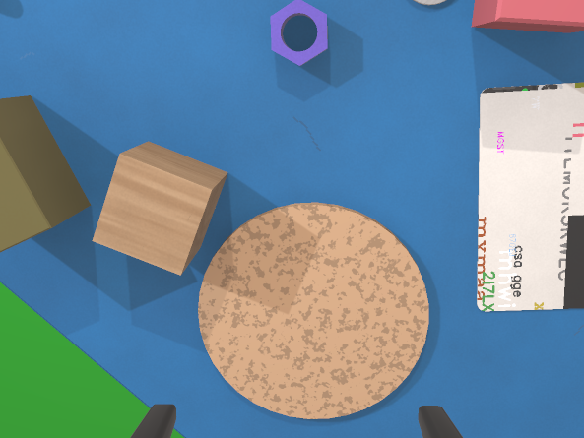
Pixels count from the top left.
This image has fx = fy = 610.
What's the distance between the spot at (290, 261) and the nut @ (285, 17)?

90 millimeters

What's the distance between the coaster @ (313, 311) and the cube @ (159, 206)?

76 millimeters

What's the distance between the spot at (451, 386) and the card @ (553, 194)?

87 millimeters

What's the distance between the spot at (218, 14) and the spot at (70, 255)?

111 millimeters

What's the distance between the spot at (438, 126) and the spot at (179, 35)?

100 millimeters

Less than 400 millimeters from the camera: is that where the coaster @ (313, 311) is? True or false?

true

